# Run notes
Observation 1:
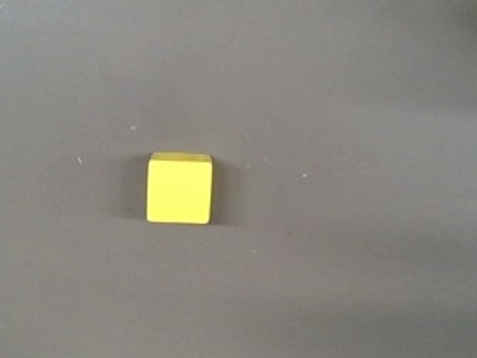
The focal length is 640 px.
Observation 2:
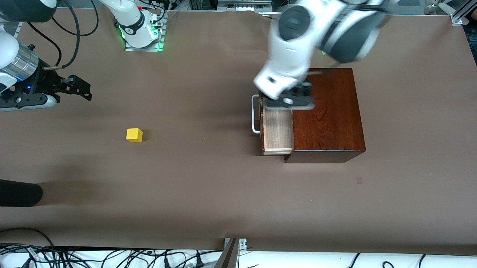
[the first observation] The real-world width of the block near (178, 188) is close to 54 mm.
